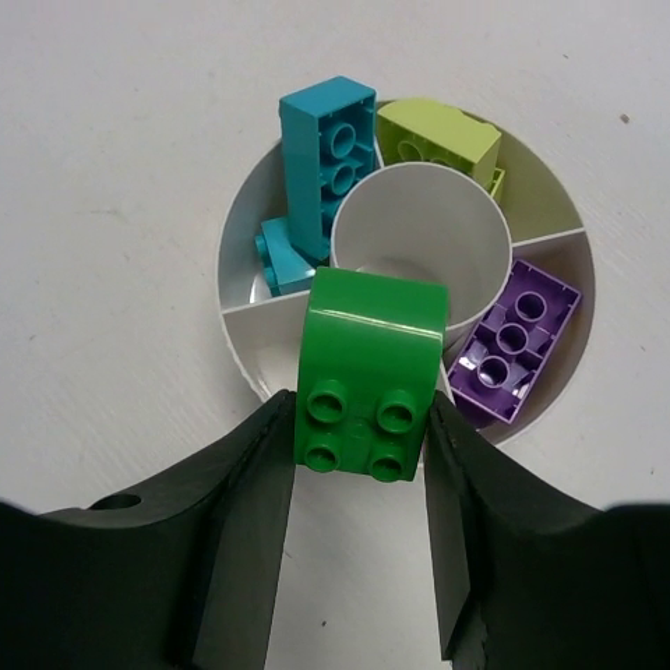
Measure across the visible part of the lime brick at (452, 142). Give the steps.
True span ~ 4.8 cm
Edges: (379, 125), (497, 153)
Span in the image = sqrt((497 - 379)**2 + (153 - 125)**2) = 121 px
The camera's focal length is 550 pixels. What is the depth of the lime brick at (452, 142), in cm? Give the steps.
Distance = focal length * true span / span in the image = 550 * 4.8 / 121 = 21.8 cm
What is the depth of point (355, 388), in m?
0.138
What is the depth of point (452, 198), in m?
0.200
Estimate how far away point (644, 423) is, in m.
0.303
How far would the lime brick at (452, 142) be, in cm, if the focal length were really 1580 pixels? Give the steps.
Distance = focal length * true span / span in the image = 1580 * 4.8 / 121 = 62.7 cm
